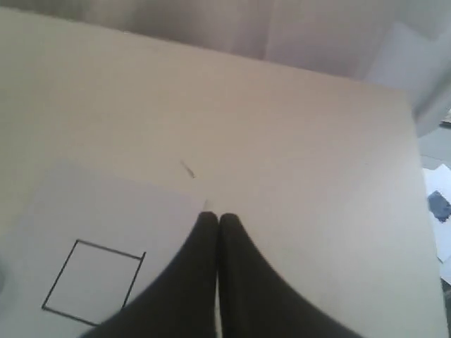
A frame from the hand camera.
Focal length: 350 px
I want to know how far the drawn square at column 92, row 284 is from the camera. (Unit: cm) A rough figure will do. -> About 40 centimeters.
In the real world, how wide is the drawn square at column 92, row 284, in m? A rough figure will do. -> About 0.09 meters, judging by the image.
